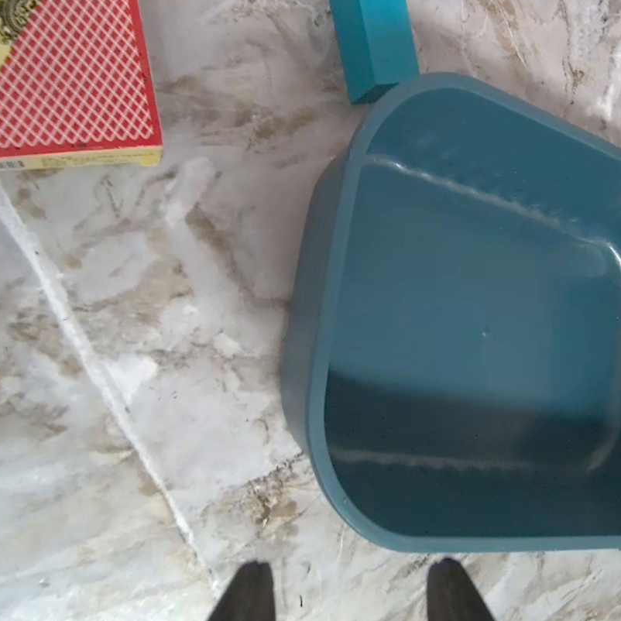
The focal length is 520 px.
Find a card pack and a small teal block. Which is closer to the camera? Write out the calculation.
Card pack: at (22, 11), depth ≈ 17.1 cm
Small teal block: at (371, 30), depth ≈ 22.5 cm
Comparison: 17.1 < 22.5
Answer: card pack
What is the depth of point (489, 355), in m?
0.280
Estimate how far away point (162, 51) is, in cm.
20.9
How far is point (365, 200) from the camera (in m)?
0.243
